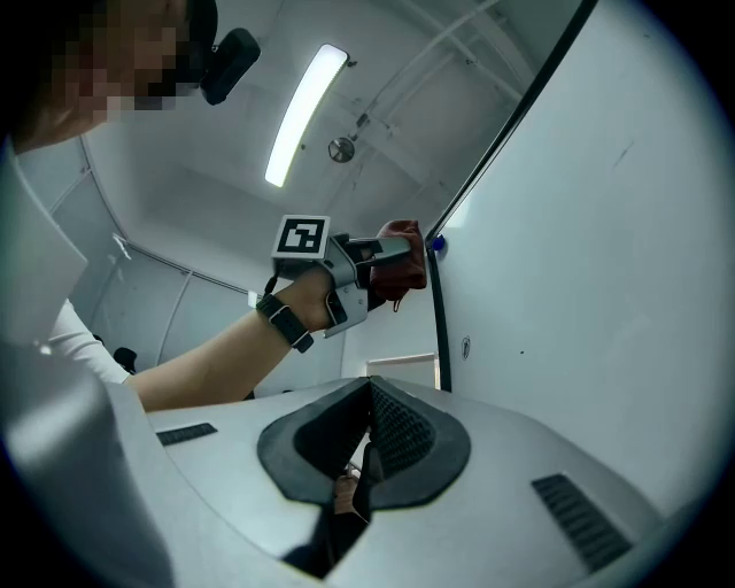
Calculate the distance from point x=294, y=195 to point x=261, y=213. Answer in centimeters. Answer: Best guess: 67.0 cm.
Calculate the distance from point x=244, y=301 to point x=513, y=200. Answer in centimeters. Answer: Best guess: 259.1 cm.
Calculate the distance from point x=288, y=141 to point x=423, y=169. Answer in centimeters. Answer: Best guess: 143.2 cm.
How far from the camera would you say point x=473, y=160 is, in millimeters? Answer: Approximately 1506 mm.
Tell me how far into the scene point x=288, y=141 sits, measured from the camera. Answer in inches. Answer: 38.5 in or so.
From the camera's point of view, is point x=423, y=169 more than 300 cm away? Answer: No.
